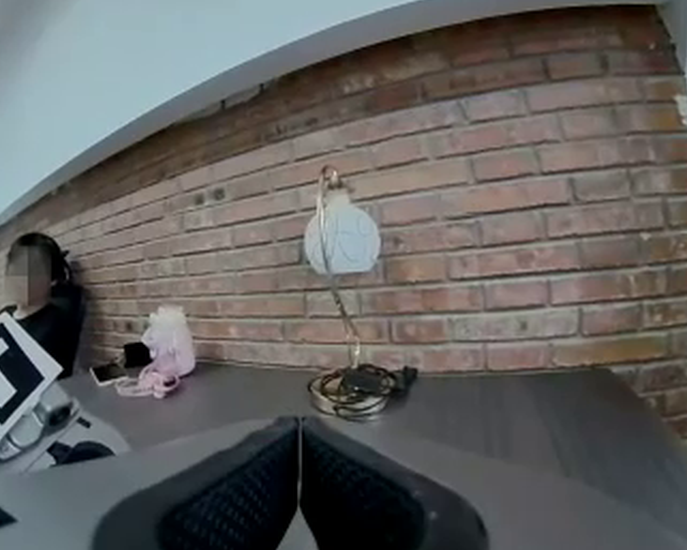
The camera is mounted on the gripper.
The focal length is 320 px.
Query: From the camera, how far is pixel (x=287, y=200)? A rough figure will do.
Result: 70 centimeters
Query: From the camera, how far is pixel (x=60, y=245)? A rough figure will do.
Result: 107 centimeters
Query: From the camera, how far is pixel (x=377, y=375)? A rough figure will do.
Result: 54 centimeters
